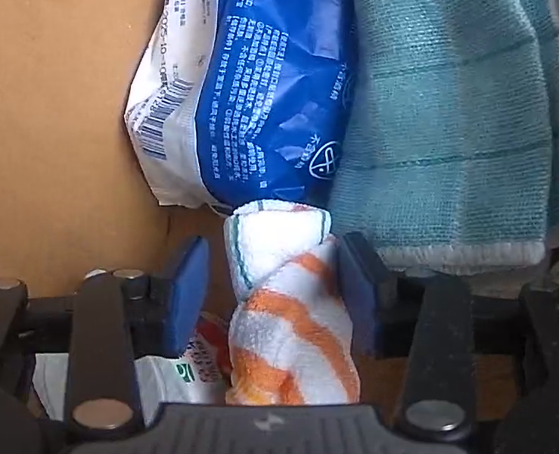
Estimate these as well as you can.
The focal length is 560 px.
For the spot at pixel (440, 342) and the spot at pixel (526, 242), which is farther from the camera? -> the spot at pixel (526, 242)
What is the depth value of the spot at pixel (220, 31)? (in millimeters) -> approx. 185 millimetres
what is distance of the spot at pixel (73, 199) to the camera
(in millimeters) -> approx. 215 millimetres
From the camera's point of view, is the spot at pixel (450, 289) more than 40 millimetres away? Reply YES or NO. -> YES
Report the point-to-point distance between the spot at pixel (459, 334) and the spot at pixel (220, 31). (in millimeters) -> approx. 143 millimetres
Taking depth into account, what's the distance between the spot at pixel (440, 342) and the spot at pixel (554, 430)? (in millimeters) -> approx. 23 millimetres
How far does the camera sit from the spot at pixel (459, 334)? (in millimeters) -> approx. 78 millimetres
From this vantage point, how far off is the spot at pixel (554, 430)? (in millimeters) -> approx. 57 millimetres
